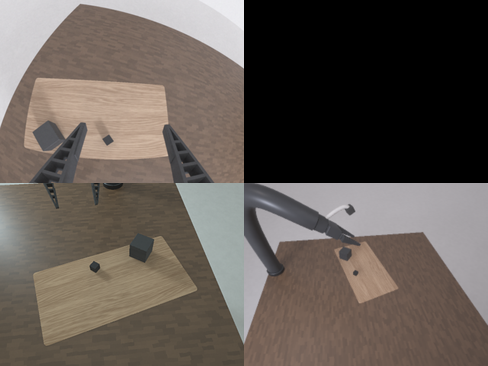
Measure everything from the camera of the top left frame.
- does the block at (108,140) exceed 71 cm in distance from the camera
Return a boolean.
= False
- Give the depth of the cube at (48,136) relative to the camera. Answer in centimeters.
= 27.0
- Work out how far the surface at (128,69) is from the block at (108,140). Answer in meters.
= 0.243
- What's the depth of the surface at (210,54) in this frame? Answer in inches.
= 21.9
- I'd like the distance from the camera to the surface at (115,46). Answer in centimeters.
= 47.3
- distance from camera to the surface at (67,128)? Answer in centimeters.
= 33.9
